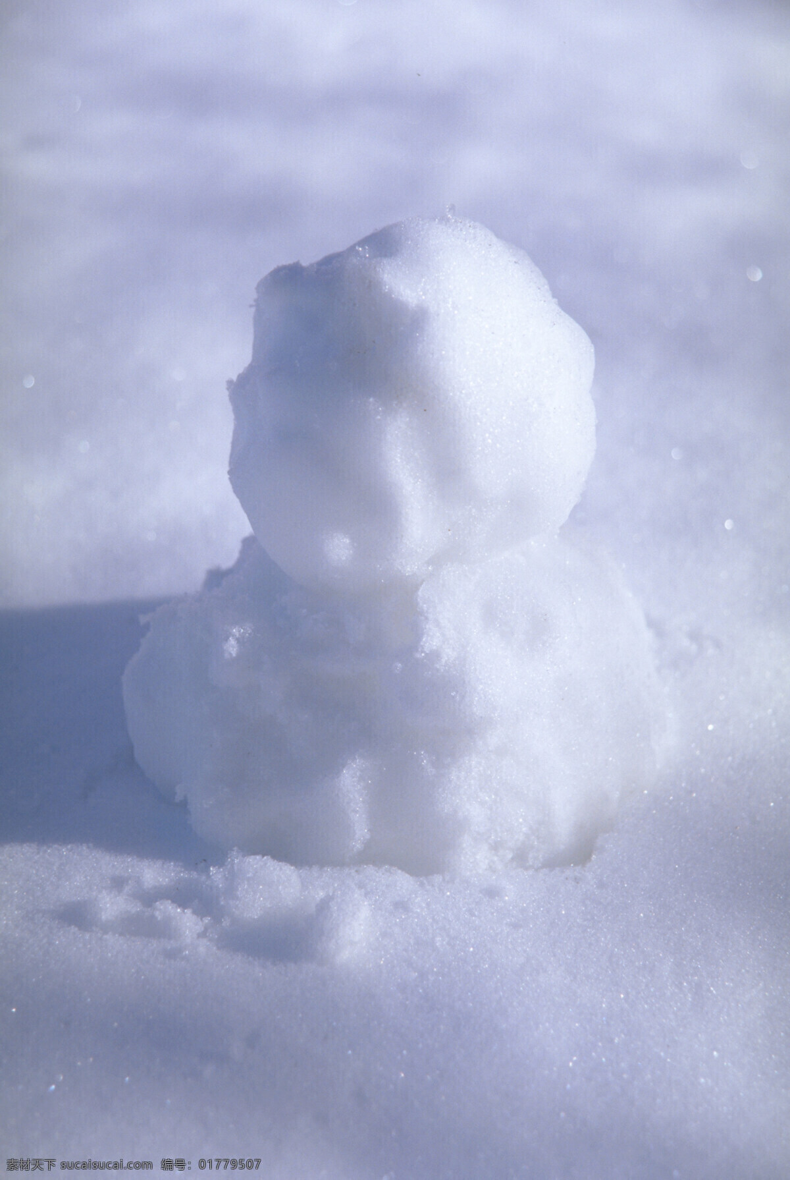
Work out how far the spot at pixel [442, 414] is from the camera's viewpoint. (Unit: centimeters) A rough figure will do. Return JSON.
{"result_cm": 29}
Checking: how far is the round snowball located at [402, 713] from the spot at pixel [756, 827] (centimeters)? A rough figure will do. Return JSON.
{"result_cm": 11}
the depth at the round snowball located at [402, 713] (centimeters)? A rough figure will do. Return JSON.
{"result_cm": 31}
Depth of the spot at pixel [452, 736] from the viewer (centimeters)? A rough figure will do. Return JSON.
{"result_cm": 31}
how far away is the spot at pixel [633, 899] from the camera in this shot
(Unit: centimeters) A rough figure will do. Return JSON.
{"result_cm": 30}
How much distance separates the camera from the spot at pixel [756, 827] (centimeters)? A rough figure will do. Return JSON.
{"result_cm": 33}
